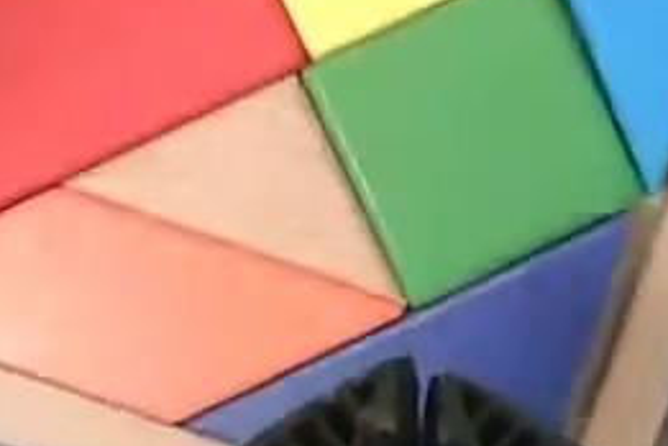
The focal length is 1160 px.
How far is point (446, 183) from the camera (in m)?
0.164
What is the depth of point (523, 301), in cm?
16.5
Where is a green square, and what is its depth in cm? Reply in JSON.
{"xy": [464, 124], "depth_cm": 16.4}
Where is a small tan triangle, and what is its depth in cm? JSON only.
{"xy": [246, 190], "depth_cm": 16.6}
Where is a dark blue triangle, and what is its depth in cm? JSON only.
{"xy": [492, 326], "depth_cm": 16.5}
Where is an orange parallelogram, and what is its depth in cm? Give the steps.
Position in the image: (103, 306)
Endpoints: (84, 394), (145, 217)
Apparent span = sqrt((145 - 84)**2 + (394 - 217)**2) = 187 px
True span ~ 2.6 cm
Depth = focal length * true span / apparent span = 1160 * 2.6 / 187 = 16.1 cm
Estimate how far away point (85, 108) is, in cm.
16.3
